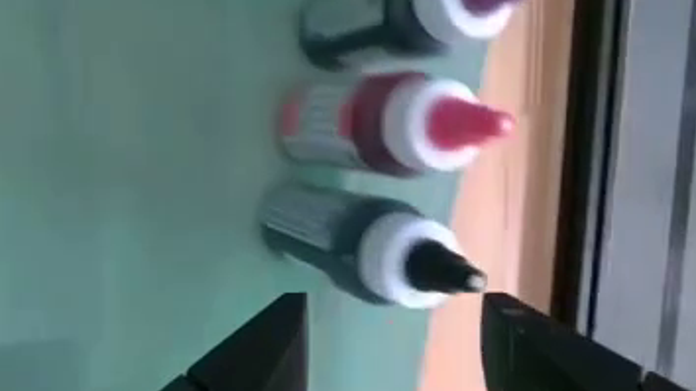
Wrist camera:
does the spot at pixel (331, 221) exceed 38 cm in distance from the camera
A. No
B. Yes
A
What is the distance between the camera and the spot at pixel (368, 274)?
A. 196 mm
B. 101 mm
A
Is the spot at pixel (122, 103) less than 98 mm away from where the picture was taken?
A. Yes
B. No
B
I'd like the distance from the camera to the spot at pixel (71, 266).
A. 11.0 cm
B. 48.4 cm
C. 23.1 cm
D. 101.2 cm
C
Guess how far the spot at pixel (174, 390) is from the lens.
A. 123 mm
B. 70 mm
B
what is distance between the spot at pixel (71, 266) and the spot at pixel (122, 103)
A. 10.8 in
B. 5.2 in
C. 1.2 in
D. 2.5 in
D
